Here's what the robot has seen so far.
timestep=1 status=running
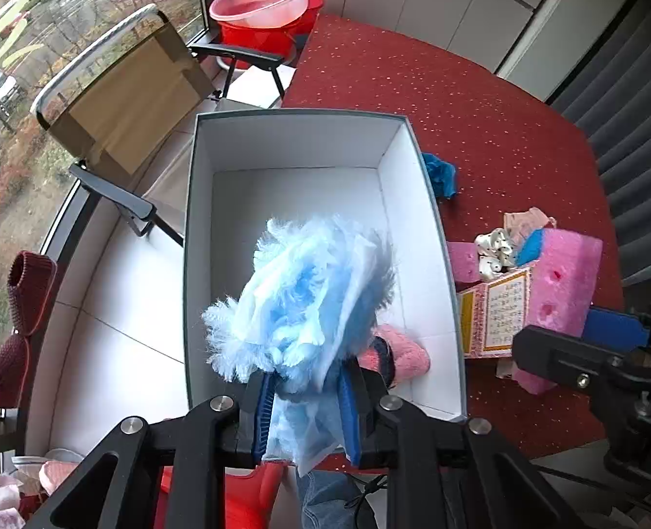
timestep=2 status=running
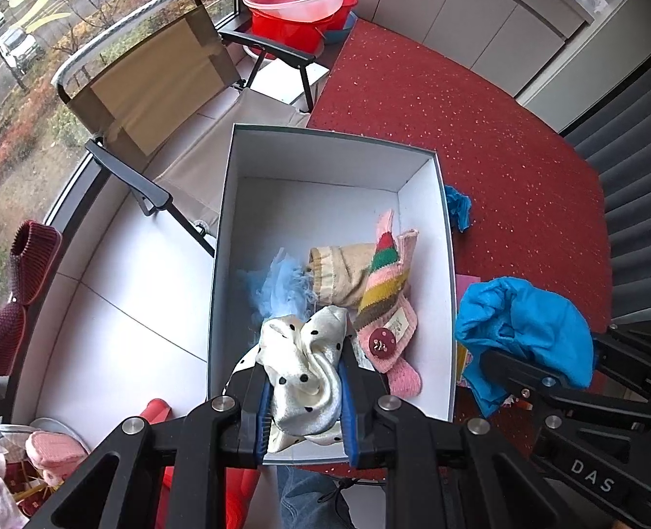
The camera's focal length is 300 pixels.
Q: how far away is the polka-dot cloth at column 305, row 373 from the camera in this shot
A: 9.1 cm
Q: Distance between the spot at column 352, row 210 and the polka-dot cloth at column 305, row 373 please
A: 25.9 cm
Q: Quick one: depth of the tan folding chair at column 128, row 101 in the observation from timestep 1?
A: 46.4 cm
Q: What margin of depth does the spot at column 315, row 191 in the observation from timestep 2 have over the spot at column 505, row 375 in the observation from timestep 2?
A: 19.5 cm
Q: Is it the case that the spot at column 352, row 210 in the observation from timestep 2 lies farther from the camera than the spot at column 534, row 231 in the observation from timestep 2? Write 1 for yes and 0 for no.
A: 0
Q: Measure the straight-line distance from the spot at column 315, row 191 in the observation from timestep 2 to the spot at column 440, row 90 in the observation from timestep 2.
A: 32.5 cm
